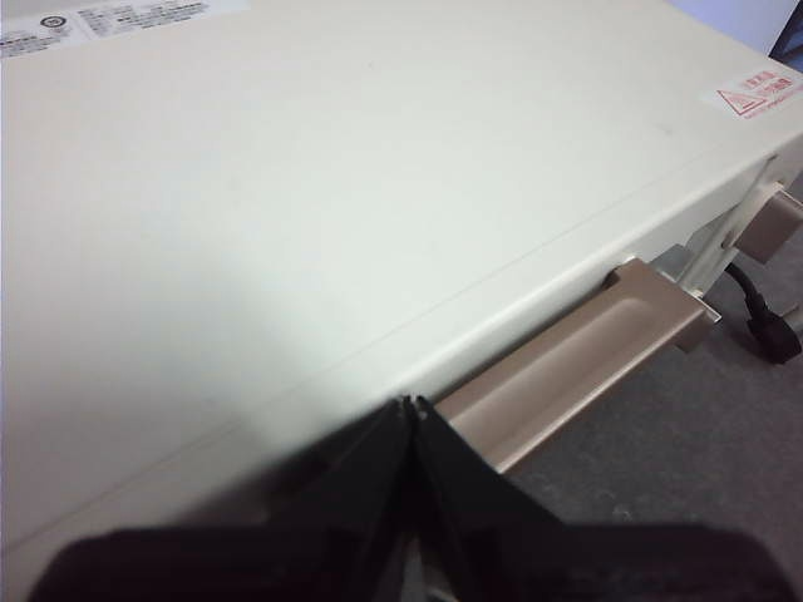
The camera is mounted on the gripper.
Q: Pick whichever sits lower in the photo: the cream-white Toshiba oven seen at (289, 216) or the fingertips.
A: The fingertips are lower in the photo.
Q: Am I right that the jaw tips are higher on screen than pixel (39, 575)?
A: Yes.
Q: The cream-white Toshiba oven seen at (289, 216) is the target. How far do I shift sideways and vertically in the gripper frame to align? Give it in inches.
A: Go 1.4 inches to the left and 1.4 inches up.
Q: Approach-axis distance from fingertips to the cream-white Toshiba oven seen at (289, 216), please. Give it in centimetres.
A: Approximately 5.7 centimetres.
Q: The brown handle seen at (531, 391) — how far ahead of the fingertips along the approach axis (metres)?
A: Around 0.027 metres forward.
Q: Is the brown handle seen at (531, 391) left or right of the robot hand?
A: Going by the photo, right.
